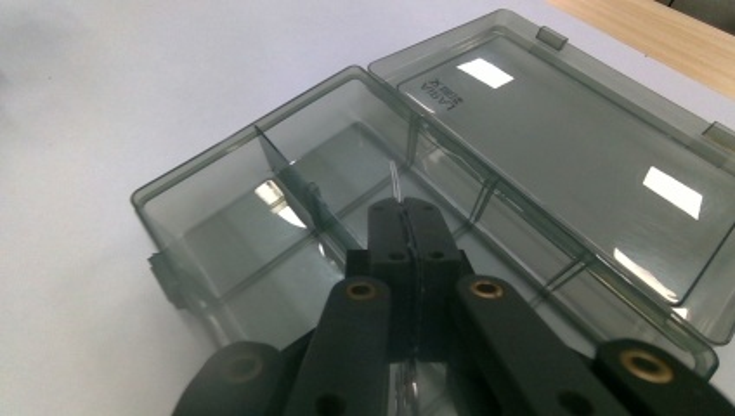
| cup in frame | No. |
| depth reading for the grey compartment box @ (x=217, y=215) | 8.1 in. |
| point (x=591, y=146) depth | 8.6 in. |
